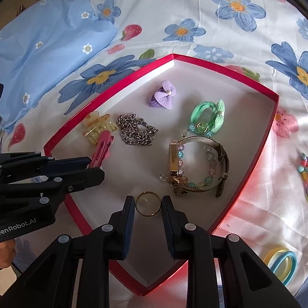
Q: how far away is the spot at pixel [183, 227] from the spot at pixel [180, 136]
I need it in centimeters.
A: 10.8 centimeters.
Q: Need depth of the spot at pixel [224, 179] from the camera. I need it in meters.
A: 0.117 meters.
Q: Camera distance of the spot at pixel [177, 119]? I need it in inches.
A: 7.0 inches.
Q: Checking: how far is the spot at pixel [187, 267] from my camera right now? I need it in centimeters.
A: 8.7 centimeters.
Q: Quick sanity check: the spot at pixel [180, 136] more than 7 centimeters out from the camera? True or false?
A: True.
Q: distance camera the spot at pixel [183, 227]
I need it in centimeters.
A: 7.7 centimeters.
